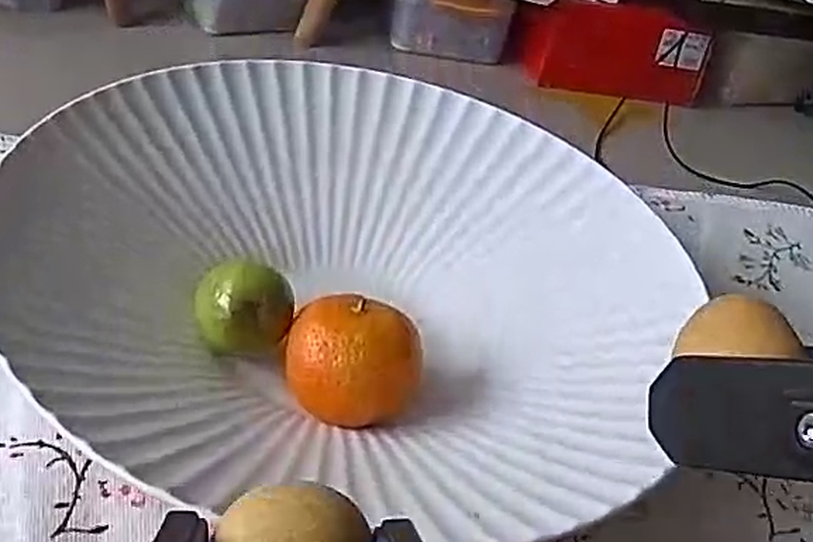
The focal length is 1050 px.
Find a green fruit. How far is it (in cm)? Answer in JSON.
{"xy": [244, 304], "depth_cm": 27.4}
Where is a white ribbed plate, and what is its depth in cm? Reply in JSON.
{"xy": [541, 279], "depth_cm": 31.9}
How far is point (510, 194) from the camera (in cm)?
34.1
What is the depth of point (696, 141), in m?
1.20
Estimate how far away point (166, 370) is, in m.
0.27
